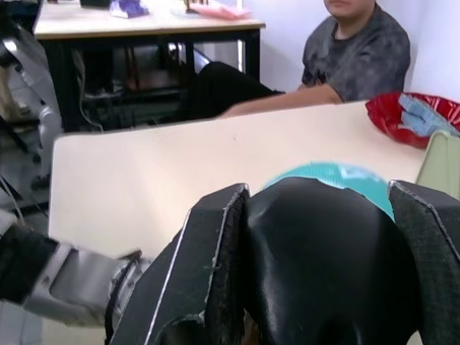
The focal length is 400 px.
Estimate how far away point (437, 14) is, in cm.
91.5
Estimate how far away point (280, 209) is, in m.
0.081
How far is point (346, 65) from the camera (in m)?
1.132
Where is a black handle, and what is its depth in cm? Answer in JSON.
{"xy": [327, 276], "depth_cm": 7.1}
